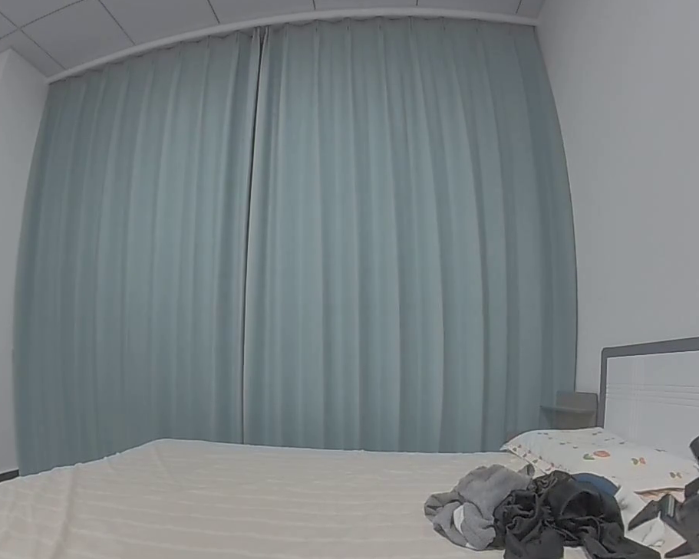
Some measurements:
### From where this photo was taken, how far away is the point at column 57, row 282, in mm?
about 2108 mm

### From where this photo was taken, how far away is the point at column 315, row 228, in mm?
about 2070 mm

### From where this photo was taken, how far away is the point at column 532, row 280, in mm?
about 1979 mm

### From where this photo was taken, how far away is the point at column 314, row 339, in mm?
about 1926 mm

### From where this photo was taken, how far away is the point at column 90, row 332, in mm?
about 2002 mm

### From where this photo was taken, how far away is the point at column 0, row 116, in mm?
about 2054 mm

